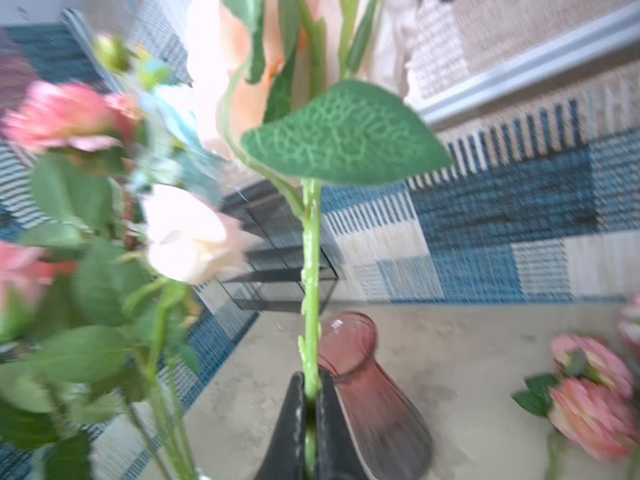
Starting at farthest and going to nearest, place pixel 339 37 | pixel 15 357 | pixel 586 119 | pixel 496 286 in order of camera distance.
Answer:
pixel 496 286 → pixel 586 119 → pixel 15 357 → pixel 339 37

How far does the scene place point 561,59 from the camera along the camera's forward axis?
12.27 inches

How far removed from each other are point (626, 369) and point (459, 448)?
0.222 metres

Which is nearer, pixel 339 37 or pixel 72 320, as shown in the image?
pixel 339 37

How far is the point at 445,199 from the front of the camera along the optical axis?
1.689 ft

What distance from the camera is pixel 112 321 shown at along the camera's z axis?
187 mm

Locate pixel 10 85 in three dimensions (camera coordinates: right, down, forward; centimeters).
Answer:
(-69.7, -32.6, 57.6)

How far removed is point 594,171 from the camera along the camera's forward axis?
39.7cm

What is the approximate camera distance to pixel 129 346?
0.618 feet

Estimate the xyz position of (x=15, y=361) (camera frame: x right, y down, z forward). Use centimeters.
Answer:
(-19.7, 7.3, 16.7)

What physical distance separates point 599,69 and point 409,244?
36.1 cm

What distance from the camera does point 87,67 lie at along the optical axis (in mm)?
693

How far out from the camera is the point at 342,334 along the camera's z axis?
36.4 cm

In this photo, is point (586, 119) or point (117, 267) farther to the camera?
point (586, 119)

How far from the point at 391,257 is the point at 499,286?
0.699 feet

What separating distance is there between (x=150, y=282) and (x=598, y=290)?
2.137 ft

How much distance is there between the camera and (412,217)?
563mm

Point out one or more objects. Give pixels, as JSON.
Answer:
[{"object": "red glass vase", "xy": [366, 395]}]
